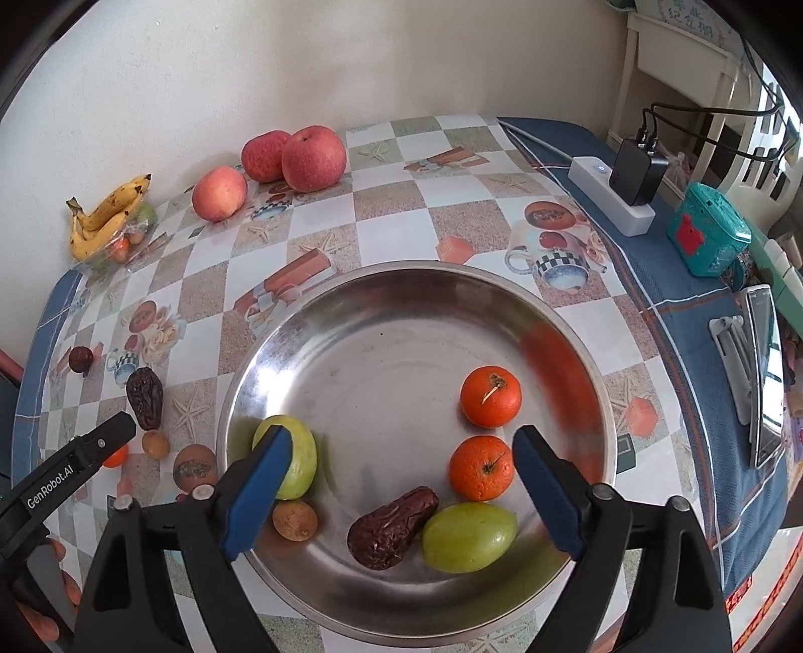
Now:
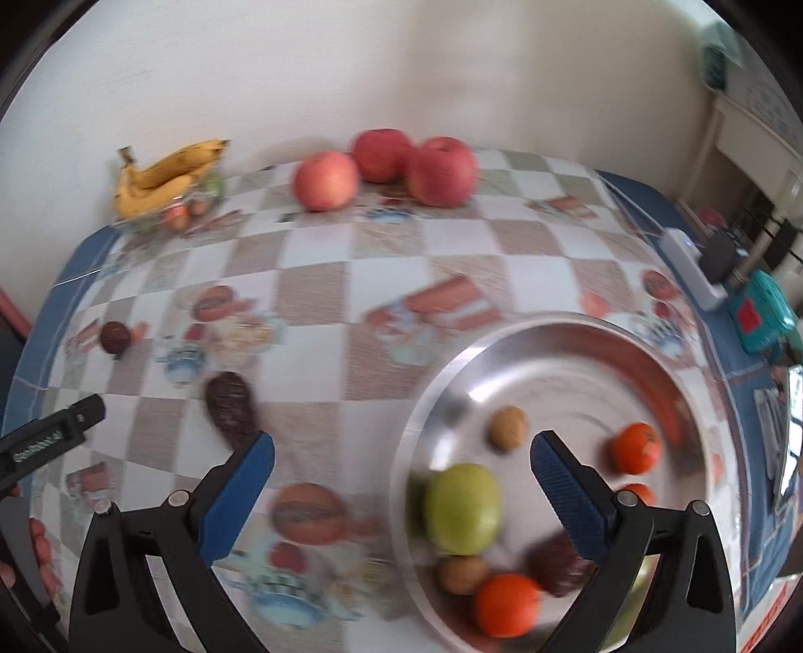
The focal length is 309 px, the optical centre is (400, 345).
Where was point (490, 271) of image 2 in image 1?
[342, 241]
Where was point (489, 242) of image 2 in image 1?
[349, 213]
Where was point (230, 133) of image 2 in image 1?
[153, 167]
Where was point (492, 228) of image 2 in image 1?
[354, 199]
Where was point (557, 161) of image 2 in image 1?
[452, 117]
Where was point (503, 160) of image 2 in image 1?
[392, 130]
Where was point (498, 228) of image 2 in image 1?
[360, 197]
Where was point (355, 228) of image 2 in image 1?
[241, 229]
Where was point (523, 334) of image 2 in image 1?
[346, 291]
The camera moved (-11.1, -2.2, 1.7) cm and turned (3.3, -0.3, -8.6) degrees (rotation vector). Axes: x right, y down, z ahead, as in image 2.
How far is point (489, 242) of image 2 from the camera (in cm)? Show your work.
In image 1: (349, 213)
Lens distortion: too large to triangulate
Depth by eye: about 26.2 cm
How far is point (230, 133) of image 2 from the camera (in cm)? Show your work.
In image 1: (153, 167)
Lens distortion: too large to triangulate
Depth by eye: about 33.3 cm
